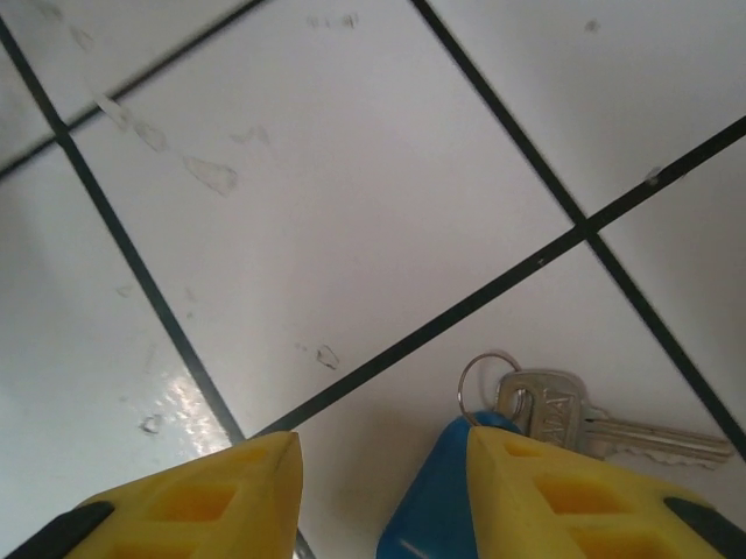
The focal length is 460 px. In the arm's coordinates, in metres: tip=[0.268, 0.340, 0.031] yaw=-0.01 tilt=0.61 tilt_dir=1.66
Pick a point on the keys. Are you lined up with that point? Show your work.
Keys: pixel (574, 420)
Spot straight below the gripper: (387, 437)
Gap right in the image: about 0.044 m
Gap up in the image: about 0.003 m
Image right, in the arm's axes = (cos(yaw), sin(yaw)) = (cos(-0.01), sin(-0.01)) = (1.000, -0.010)
Image up, in the arm's axes = (-sin(yaw), cos(yaw)) = (0.010, 1.000)
Move = gap right * image right + gap up * image up = 0.044 * (1.000, -0.010) + 0.003 * (0.010, 1.000) = (0.044, 0.003) m
New position = tip + move = (0.268, 0.340) + (0.044, 0.003) = (0.312, 0.343) m
Distance to move = sqrt(0.044^2 + 0.003^2) = 0.044 m
Lined up (within 0.02 m)? 0.044 >= 0.02, so no
